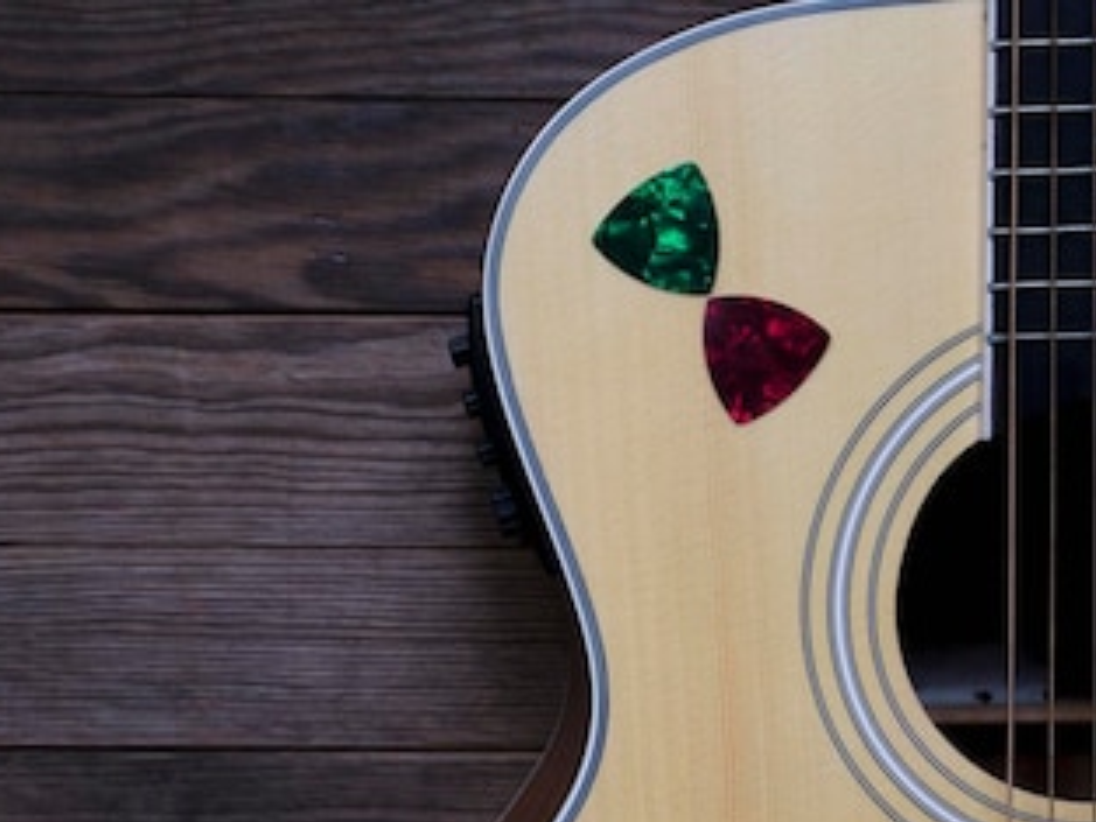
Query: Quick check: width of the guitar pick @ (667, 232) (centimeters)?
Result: 3.0 cm
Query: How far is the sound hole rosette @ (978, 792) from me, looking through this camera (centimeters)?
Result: 61.9 cm
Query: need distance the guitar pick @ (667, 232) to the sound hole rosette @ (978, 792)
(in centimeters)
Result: 15.7 cm
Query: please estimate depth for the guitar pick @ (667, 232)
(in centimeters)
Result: 61.3 cm
